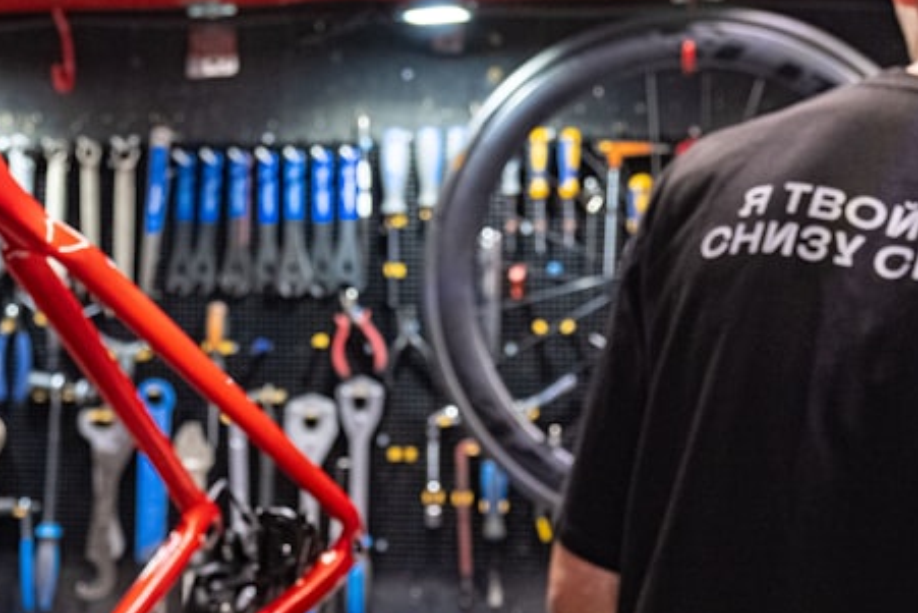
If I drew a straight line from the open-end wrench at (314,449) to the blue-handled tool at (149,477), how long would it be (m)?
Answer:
0.22
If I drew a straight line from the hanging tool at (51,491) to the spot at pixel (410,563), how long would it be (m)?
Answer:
0.48
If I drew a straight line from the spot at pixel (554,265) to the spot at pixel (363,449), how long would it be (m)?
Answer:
0.34
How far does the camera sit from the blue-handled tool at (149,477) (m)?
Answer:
2.77
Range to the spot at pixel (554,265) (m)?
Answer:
2.70
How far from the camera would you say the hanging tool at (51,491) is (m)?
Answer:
2.81
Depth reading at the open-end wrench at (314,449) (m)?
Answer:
2.72
